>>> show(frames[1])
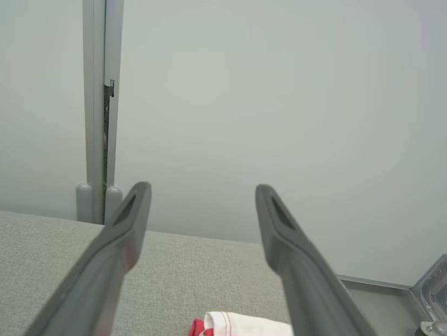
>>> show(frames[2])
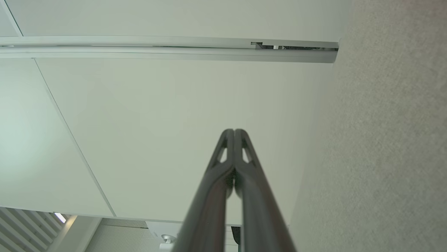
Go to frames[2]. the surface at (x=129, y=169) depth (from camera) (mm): 1043
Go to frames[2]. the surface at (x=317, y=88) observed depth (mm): 703
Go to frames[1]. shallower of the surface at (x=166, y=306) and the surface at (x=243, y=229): surface at (x=166, y=306)
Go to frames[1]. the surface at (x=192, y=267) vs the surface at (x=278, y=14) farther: surface at (x=278, y=14)
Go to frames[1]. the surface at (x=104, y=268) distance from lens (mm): 69
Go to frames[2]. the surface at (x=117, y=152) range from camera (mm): 983
